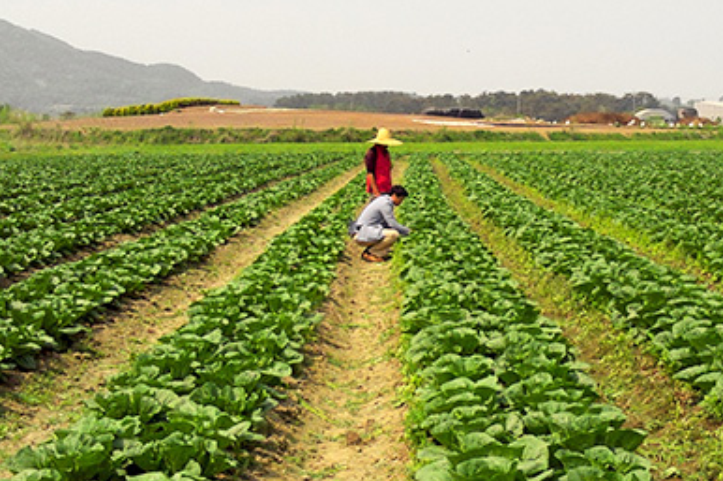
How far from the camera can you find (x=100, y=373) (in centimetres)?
1033

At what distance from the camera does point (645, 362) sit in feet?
31.3

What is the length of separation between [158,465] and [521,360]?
126 inches

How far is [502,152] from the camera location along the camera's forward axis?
6243 centimetres

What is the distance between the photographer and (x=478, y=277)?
40.2 ft

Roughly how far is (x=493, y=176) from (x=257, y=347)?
33.2 meters

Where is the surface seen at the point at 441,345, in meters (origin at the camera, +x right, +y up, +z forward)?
(0.79, -1.04, 8.71)

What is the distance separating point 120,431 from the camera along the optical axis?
654 centimetres

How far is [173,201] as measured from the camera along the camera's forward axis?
26382 mm

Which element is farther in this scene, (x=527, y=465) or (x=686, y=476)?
(x=686, y=476)

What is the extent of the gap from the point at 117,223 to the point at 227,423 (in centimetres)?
1519

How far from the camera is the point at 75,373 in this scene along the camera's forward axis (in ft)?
33.6

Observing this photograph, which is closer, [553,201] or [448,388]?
[448,388]

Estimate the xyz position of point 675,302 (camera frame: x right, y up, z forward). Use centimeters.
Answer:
(365, -71, 1001)

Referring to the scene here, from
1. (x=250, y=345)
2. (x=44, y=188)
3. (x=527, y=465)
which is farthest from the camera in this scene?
(x=44, y=188)

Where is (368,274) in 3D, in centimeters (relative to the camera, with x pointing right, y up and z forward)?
(15, -65, 1699)

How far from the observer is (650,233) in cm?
1871

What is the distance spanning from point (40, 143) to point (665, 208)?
68.0 meters

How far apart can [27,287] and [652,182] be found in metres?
24.7

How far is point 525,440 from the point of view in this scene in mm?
5569

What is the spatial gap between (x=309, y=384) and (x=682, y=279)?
5151 mm

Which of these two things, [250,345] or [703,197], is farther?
[703,197]

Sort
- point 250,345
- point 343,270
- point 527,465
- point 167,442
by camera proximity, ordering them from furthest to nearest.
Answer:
1. point 343,270
2. point 250,345
3. point 167,442
4. point 527,465
